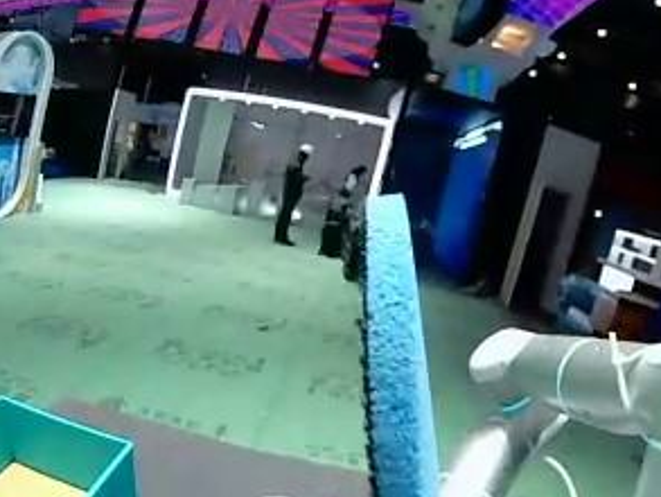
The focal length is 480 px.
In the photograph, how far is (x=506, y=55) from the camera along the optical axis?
6.301 meters

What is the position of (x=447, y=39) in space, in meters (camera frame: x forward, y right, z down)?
(6.426, 1.503, -3.126)

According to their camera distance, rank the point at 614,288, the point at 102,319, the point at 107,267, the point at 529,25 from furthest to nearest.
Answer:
the point at 529,25 > the point at 614,288 > the point at 107,267 > the point at 102,319

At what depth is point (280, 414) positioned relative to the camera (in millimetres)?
2601

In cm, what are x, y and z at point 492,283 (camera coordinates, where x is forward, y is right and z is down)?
(644.4, 227.0, 46.3)

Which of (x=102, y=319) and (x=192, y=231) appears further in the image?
(x=192, y=231)

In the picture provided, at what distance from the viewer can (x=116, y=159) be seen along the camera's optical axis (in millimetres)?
7428

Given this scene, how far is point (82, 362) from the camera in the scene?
8.920ft

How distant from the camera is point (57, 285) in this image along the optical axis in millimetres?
3866

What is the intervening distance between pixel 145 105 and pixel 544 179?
6218mm

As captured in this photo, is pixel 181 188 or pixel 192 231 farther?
pixel 181 188

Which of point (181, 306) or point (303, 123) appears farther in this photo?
point (303, 123)

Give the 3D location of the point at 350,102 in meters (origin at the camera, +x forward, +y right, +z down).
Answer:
(6.921, 0.211, -2.170)

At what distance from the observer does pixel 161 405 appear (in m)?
2.449

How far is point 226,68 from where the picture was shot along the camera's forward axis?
23.109 feet

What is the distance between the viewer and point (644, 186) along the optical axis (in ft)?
18.325

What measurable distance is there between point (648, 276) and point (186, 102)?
712.6cm

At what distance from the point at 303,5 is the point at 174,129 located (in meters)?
2.700

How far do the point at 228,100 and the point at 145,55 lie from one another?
1739 millimetres

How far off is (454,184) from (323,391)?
4.447 meters

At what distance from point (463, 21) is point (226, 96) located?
3606 millimetres

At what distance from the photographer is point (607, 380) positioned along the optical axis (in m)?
0.377

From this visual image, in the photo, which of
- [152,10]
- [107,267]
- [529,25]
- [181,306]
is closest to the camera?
[181,306]
